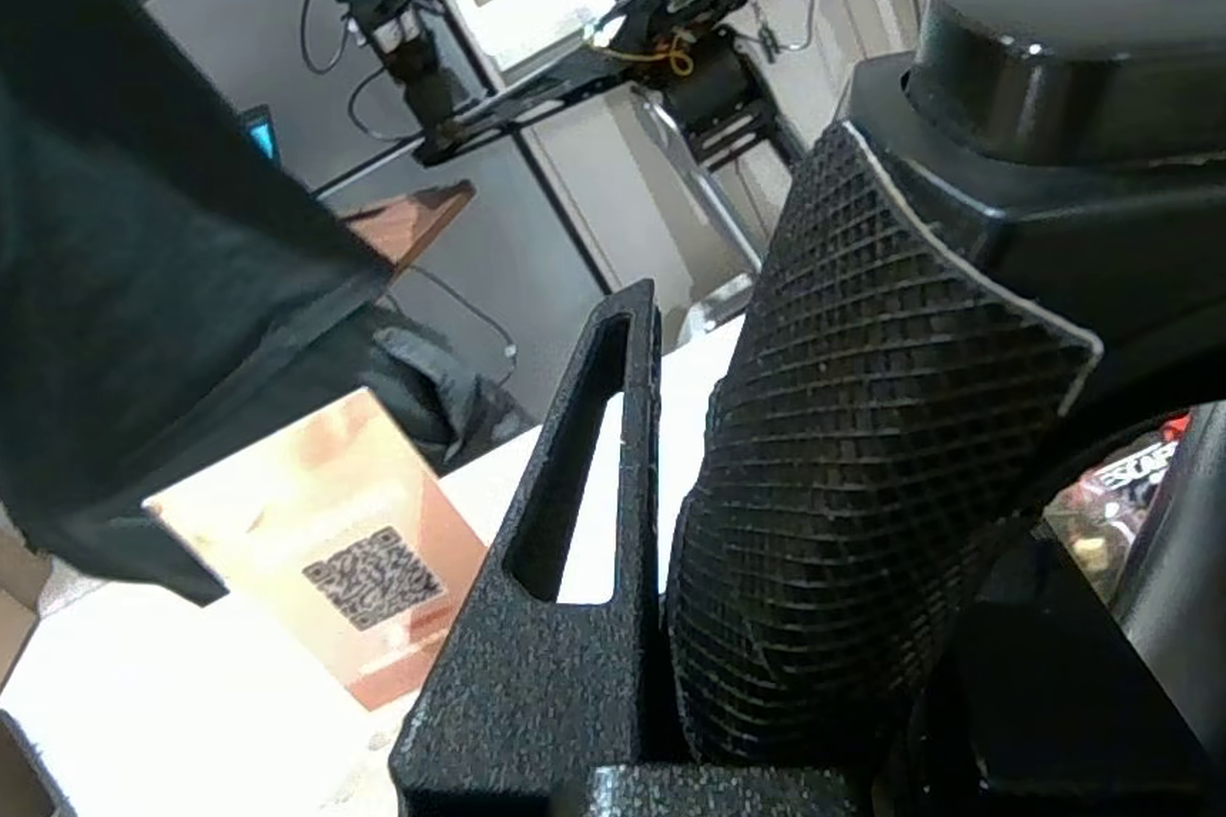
1. Relative to the textured handle at (894, 392), tell me if the QR sign at (375, 578) is right or left in the image.
left
2. If someone dragged the QR sign at (375, 578) to the textured handle at (894, 392), would that drag bring the object closer to the camera or farther from it?
closer
3. For grasp planning: is the width of the QR sign at (375, 578) less than 2 centimeters?
no
4. Starting at the textured handle at (894, 392) in the picture, would you move down or up to reach the QR sign at (375, 578)?
down
